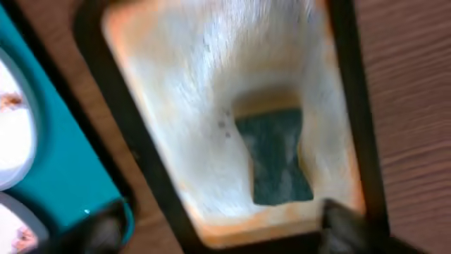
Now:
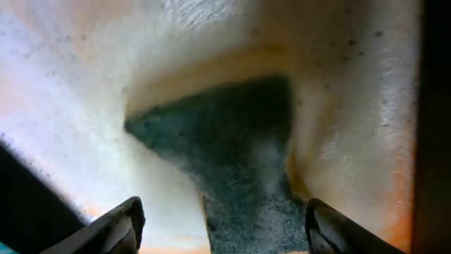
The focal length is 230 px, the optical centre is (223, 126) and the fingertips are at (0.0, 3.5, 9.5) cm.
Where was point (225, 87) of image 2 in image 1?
[274, 111]
